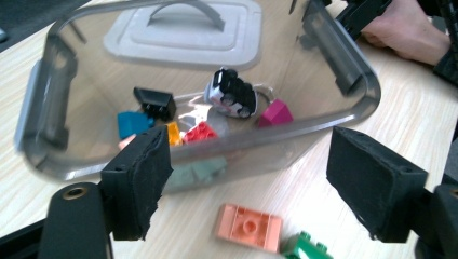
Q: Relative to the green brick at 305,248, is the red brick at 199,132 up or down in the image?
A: Up.
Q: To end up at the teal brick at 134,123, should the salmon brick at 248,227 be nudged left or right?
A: Left.
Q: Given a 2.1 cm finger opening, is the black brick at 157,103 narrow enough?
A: No.
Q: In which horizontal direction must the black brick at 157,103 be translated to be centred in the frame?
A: Right.
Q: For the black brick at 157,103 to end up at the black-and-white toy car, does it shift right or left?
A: Right.
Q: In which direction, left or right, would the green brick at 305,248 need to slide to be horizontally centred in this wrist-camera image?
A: Left.
